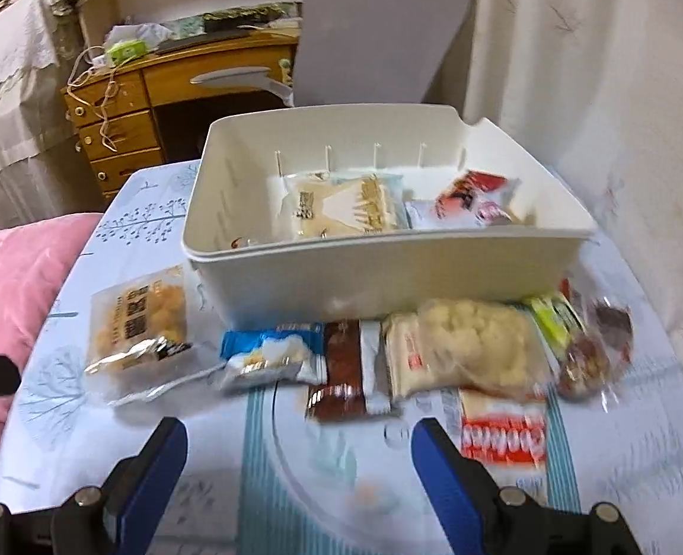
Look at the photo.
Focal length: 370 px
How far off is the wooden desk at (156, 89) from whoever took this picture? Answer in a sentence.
The distance from the camera to the wooden desk at (156, 89) is 95.0 centimetres.
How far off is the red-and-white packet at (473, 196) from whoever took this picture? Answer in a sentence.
The distance from the camera to the red-and-white packet at (473, 196) is 25.3 centimetres.
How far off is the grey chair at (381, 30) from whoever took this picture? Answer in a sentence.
The distance from the camera to the grey chair at (381, 30) is 67.3 centimetres.
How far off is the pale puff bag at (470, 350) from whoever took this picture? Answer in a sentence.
The distance from the camera to the pale puff bag at (470, 350) is 20.6 centimetres.
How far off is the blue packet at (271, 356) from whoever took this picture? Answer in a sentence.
The distance from the camera to the blue packet at (271, 356) is 22.3 centimetres.
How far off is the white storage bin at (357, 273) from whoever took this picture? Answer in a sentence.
The distance from the camera to the white storage bin at (357, 273) is 22.2 centimetres.
